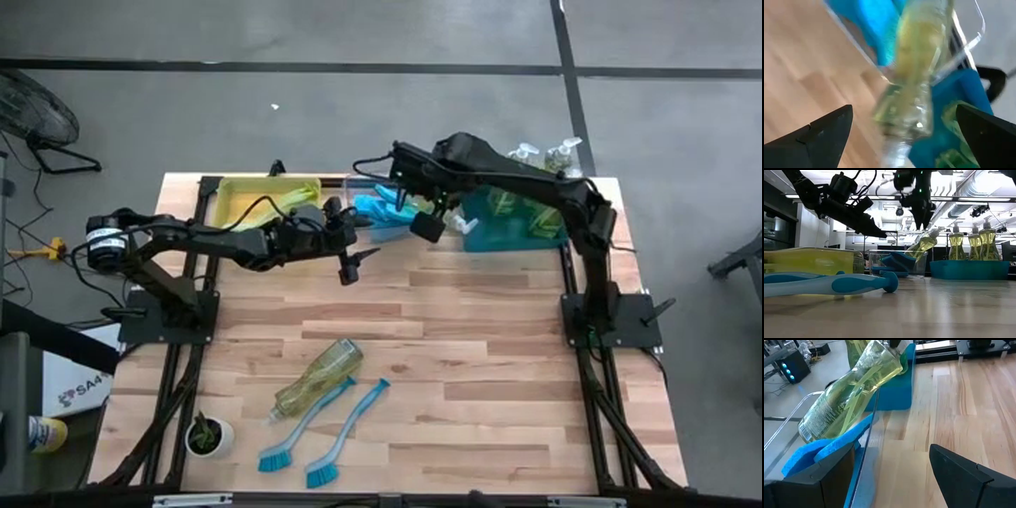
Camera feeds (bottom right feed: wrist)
I need to line up with the yellow-green soap bottle seen at x=852, y=400. How far sideways?
1) 6 centimeters to the right
2) 6 centimeters to the left
2) 6 centimeters to the left
Does the blue sponges seen at x=824, y=449 sit on the left-hand side of the gripper in this picture?
1) No
2) Yes
2) Yes
With 20 centimeters more along my pointing direction, would I still be short of the yellow-green soap bottle seen at x=852, y=400?
1) No
2) Yes
1) No
Is moving up or moving down in the wrist cam view what aims the gripper at the yellow-green soap bottle seen at x=852, y=400?
1) down
2) up
2) up
What advance is still needed to bring the fingertips level with the blue sponges seen at x=824, y=449?
1) 9 centimeters
2) 5 centimeters
3) 14 centimeters
4) 3 centimeters
1) 9 centimeters
